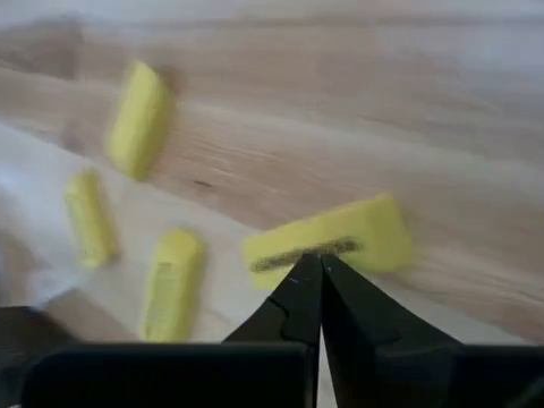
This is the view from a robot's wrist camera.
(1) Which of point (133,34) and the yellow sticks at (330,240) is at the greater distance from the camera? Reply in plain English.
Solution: Checking point (133,34) against the yellow sticks at (330,240), the farther from the camera turns out to be point (133,34).
